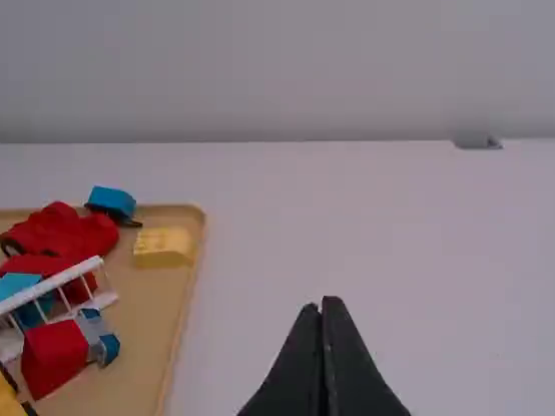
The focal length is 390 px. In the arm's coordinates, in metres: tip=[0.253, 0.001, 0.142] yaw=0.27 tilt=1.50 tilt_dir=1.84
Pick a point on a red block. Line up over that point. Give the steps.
Red block: pixel (55, 348)
Going straight down, the gripper lands: below the picture
Gap right in the picture ≈ -0.179 m
Gap up in the picture ≈ 0.102 m
Picture right, in the arm's axes = (cos(yaw), sin(yaw)) = (cos(0.27), sin(0.27)) = (0.964, 0.267)
Picture up, in the arm's axes = (-sin(yaw), cos(yaw)) = (-0.267, 0.964)
Move = gap right × picture right + gap up × picture up = -0.179 × (0.964, 0.267) + 0.102 × (-0.267, 0.964) = (-0.200, 0.051) m
New position = tip + move = (0.253, 0.001) + (-0.200, 0.051) = (0.053, 0.052) m
Length of the move = √((-0.200)² + 0.051²) = 0.206 m
Already lined up (within 0.02 m)? 0.206 ≥ 0.02, so no
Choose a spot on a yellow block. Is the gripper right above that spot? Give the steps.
Yellow block: pixel (159, 246)
Going straight down, the gripper lands: below the picture
Gap right in the picture ≈ -0.147 m
Gap up in the picture ≈ 0.211 m
Picture right, in the arm's axes = (cos(yaw), sin(yaw)) = (cos(0.27), sin(0.27)) = (0.964, 0.267)
Picture up, in the arm's axes = (-sin(yaw), cos(yaw)) = (-0.267, 0.964)
Move = gap right × picture right + gap up × picture up = -0.147 × (0.964, 0.267) + 0.211 × (-0.267, 0.964) = (-0.198, 0.164) m
New position = tip + move = (0.253, 0.001) + (-0.198, 0.164) = (0.055, 0.165) m
Length of the move = √((-0.198)² + 0.164²) = 0.257 m
Lined up (within 0.02 m)? 0.257 ≥ 0.02, so no
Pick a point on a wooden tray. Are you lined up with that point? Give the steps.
Wooden tray: pixel (148, 313)
Going straight down, the gripper lands: below the picture
Gap right in the picture ≈ -0.141 m
Gap up in the picture ≈ 0.153 m
Picture right, in the arm's axes = (cos(yaw), sin(yaw)) = (cos(0.27), sin(0.27)) = (0.964, 0.267)
Picture up, in the arm's axes = (-sin(yaw), cos(yaw)) = (-0.267, 0.964)
Move = gap right × picture right + gap up × picture up = -0.141 × (0.964, 0.267) + 0.153 × (-0.267, 0.964) = (-0.177, 0.110) m
New position = tip + move = (0.253, 0.001) + (-0.177, 0.110) = (0.076, 0.111) m
Length of the move = √((-0.177)² + 0.110²) = 0.208 m
Lined up (within 0.02 m)? 0.208 ≥ 0.02, so no
